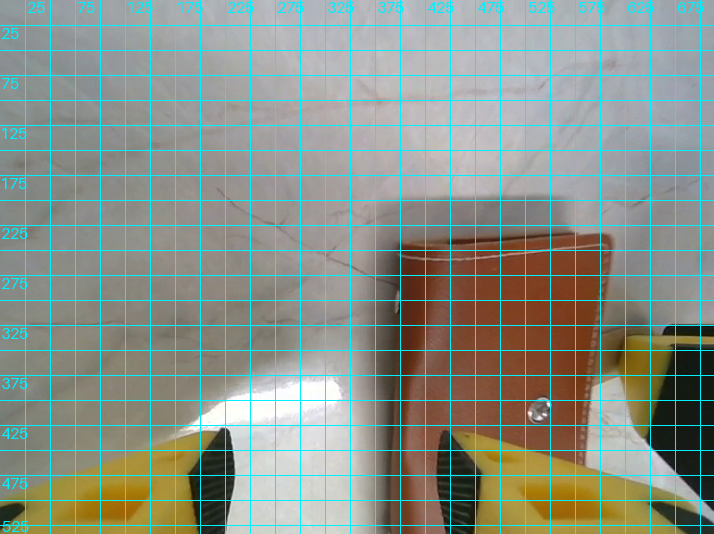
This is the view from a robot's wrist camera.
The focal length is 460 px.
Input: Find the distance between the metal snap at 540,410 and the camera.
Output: around 13.8 cm
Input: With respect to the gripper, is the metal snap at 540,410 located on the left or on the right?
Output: right
